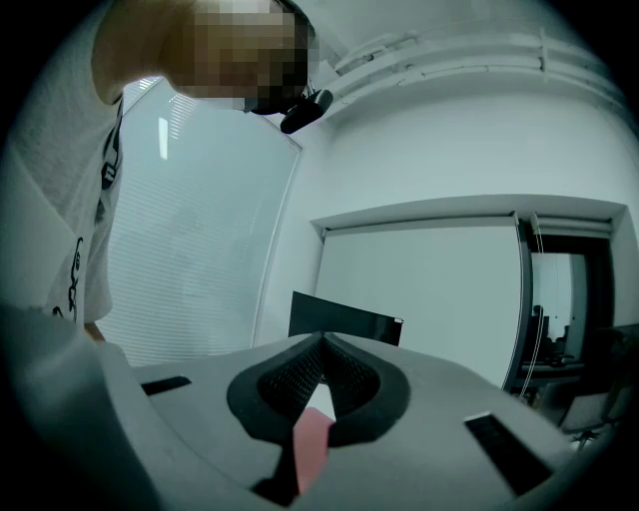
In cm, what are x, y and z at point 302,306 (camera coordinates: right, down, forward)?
(-11.2, 28.8, 82.4)

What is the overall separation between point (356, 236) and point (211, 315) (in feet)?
3.673

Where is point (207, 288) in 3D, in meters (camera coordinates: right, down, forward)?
(-0.666, 0.191, 0.743)

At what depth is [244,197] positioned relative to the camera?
2.964ft

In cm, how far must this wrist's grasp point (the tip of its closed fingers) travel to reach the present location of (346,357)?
3.9

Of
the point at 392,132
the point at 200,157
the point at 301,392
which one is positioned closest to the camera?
the point at 301,392

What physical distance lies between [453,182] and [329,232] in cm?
96.5

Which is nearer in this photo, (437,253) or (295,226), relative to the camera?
(437,253)

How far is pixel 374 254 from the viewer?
0.987 meters

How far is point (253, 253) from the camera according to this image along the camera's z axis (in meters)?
0.959

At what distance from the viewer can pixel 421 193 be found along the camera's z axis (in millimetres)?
724

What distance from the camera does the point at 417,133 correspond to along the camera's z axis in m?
0.822

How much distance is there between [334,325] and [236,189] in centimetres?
100.1

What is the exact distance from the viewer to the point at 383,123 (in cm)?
107.6

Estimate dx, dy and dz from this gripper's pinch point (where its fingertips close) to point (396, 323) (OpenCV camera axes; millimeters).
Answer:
(263, 178, 351)

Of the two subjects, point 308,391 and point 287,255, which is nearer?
point 308,391

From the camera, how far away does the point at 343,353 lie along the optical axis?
7.6 cm

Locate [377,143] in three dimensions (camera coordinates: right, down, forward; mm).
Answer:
(474, -956, 1052)

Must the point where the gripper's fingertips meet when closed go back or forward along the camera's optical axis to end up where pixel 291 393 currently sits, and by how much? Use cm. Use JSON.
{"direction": "back", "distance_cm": 4.5}

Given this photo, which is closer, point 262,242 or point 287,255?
point 262,242

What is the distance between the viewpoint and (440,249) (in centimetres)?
72.1

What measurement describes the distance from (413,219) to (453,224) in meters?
0.250

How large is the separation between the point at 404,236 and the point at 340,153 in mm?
1061

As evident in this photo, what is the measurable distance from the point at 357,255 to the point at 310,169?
3.031 feet

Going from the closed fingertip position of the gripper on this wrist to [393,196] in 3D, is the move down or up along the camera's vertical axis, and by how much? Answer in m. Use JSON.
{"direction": "up", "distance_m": 0.422}

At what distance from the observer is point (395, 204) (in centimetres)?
81.3

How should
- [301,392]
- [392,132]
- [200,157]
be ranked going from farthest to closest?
[392,132]
[200,157]
[301,392]
